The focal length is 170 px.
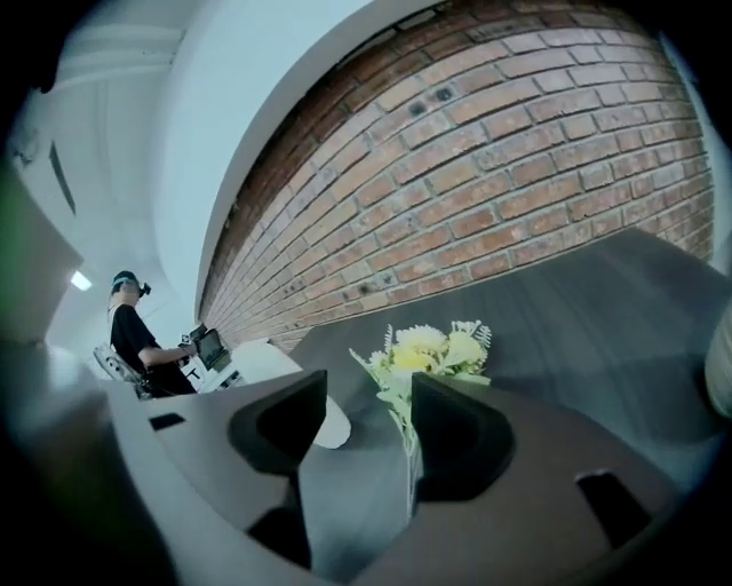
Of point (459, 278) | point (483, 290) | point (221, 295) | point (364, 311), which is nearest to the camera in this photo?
point (483, 290)

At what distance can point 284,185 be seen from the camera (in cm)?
51.4

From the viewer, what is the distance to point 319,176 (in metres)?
0.454

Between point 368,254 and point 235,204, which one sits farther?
point 235,204

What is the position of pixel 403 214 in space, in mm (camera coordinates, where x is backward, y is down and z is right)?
(-423, -194, 97)

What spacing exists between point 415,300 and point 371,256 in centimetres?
19.2

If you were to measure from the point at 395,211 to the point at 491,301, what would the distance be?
31.8cm

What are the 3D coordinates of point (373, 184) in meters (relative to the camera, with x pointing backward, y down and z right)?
(-0.412, -0.273, 0.020)

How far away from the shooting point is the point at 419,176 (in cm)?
36.3

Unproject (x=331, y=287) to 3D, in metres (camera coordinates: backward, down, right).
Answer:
(-0.648, -0.005, -0.132)

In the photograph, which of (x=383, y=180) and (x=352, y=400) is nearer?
(x=352, y=400)

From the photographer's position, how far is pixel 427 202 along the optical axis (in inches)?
15.13

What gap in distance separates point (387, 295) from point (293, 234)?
16.12 inches

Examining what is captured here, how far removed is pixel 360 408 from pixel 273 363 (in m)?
0.182

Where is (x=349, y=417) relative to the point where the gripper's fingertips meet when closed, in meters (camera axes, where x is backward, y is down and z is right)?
(-0.162, 0.178, -0.023)

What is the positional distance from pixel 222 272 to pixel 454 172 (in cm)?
143.9

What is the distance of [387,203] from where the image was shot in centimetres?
42.3

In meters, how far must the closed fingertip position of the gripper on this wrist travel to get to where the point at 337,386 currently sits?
0.309

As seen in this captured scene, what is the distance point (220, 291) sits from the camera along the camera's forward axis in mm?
1228

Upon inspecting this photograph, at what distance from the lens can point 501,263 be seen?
372mm

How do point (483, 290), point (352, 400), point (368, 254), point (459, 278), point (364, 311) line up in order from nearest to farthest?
point (352, 400), point (483, 290), point (459, 278), point (368, 254), point (364, 311)

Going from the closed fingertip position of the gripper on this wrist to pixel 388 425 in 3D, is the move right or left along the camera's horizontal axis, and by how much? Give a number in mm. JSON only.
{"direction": "right", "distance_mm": 42}

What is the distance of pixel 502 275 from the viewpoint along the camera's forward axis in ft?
1.228

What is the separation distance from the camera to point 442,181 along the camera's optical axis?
34.6 centimetres

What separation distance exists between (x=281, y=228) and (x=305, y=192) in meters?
0.187

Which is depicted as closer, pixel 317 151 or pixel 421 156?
pixel 421 156

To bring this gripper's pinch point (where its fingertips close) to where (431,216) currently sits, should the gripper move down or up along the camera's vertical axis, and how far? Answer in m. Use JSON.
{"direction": "up", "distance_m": 0.232}
